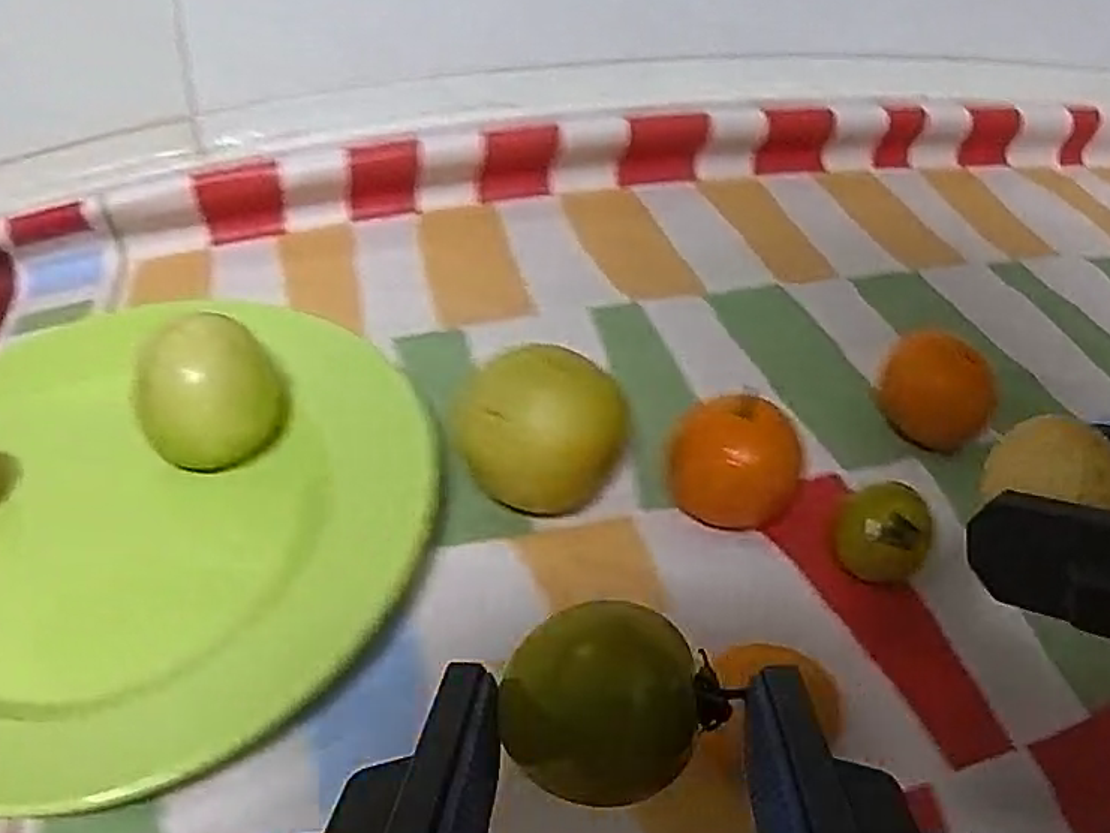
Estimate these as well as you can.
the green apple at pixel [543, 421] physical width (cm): 4.8
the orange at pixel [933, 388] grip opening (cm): 3.9
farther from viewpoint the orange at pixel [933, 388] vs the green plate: orange
